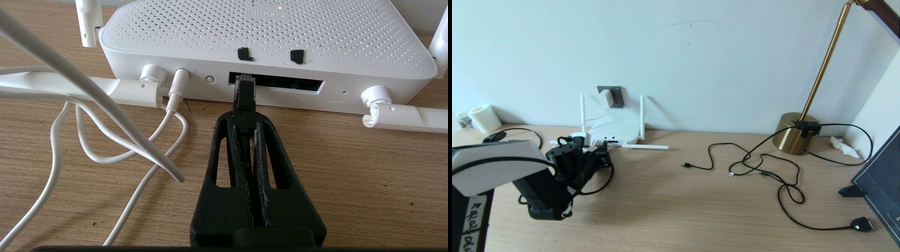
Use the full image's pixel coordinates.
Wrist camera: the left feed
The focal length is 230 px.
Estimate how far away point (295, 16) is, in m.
0.15
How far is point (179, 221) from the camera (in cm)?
10.6
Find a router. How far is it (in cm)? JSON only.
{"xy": [266, 39], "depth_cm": 13.2}
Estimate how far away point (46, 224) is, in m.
0.10
